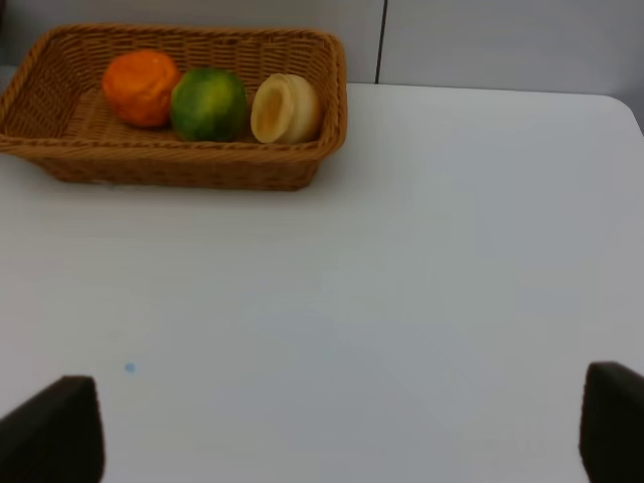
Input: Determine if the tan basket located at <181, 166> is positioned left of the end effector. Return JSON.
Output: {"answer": true}
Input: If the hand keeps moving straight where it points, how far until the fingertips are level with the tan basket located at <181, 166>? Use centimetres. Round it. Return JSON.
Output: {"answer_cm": 39}
